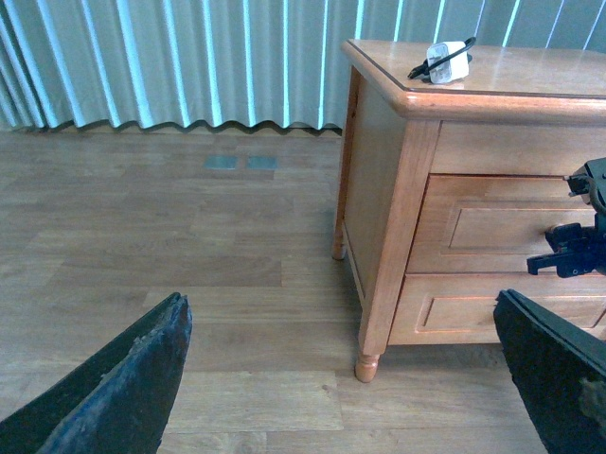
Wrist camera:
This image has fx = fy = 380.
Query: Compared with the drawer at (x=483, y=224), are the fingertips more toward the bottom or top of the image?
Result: Bottom
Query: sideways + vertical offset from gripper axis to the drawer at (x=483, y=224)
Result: Right by 21.5 cm, then down by 15.9 cm
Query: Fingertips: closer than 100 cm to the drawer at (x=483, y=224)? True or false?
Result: True
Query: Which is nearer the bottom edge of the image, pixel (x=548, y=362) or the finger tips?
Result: Pixel (x=548, y=362)
